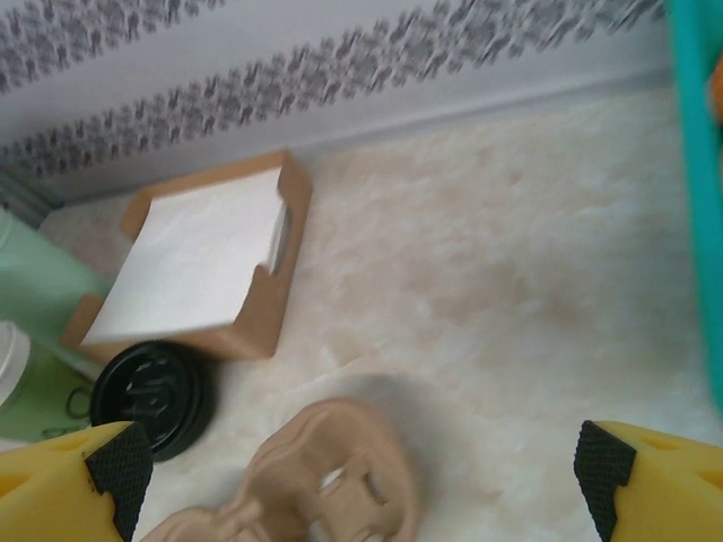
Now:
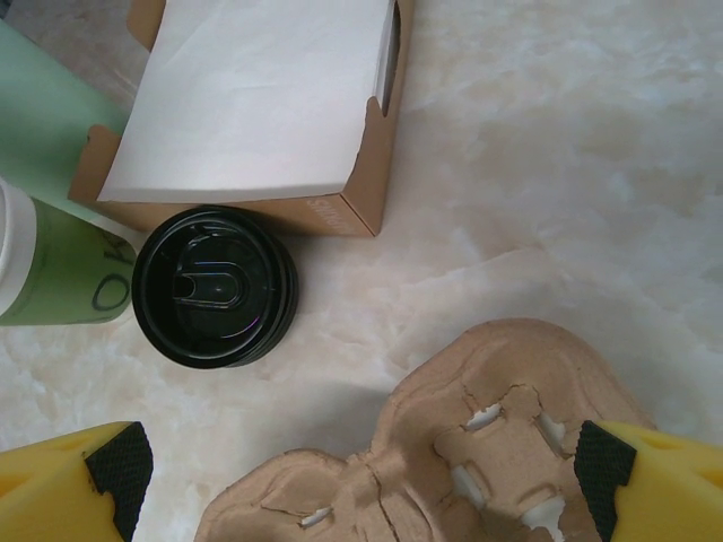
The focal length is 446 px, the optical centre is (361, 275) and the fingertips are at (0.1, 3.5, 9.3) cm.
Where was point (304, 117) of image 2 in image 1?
[222, 279]
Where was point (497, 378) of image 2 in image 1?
[332, 445]
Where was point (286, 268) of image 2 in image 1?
[201, 382]
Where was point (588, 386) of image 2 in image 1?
[383, 445]
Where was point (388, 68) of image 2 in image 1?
[280, 244]
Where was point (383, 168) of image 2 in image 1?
[274, 309]
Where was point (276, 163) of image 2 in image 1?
[201, 310]
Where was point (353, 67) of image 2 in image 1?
[255, 245]
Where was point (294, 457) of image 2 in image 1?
[182, 514]
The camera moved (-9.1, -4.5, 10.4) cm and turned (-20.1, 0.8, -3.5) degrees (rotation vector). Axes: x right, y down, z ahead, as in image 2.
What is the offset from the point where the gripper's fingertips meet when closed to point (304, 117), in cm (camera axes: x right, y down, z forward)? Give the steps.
In image 1: (222, 279)
Lens distortion: small
Corrected for the turn = (222, 279) rotated by (20.1, -0.8, 3.5) degrees = (211, 106)
Parallax in x = 211 - 304 = -93 px
Pixels from centre = 211 - 361 = -150 px
Depth = (focal length × move right - pixels from centre × move ahead) / parallax = (446 × (-9.1) - (-150) × 10.4) / (-93) = (-4058.6 - (-1560)) / (-93) = -2498.6 / (-93) = 26.9 cm
Right of the camera = (x - centre x) × depth / focal length = (304 - 361) × 26.9 / 446 = -3.4 cm
Down from the camera = (y - centre y) × depth / focal length = (117 - 275) × 26.9 / 446 = -9.5 cm
Offset = (right, down, depth) - fingertips = (-3.4, -9.5, 26.9) - (0.1, 3.5, 9.3) = (-3.5, -13.0, 17.6) cm
Between the fingers? no
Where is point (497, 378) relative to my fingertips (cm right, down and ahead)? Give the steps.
In image 1: (332, 445)
Lens distortion: small
Corrected for the turn = (332, 445) rotated by (20.1, -0.8, 3.5) degrees = (323, 279)
Parallax in x = 323 - 497 = -174 px
Pixels from centre = 323 - 361 = -38 px
Depth = (focal length × move right - pixels from centre × move ahead) / parallax = (446 × (-9.1) - (-38) × 10.4) / (-174) = (-4058.6 - (-395.2)) / (-174) = -3663.4 / (-174) = 21.1 cm
Right of the camera = (x - centre x) × depth / focal length = (497 - 361) × 21.1 / 446 = 6.4 cm
Down from the camera = (y - centre y) × depth / focal length = (378 - 275) × 21.1 / 446 = 4.9 cm
Offset = (right, down, depth) - fingertips = (6.4, 4.9, 21.1) - (0.1, 3.5, 9.3) = (6.3, 1.4, 11.8) cm
Between the fingers? no
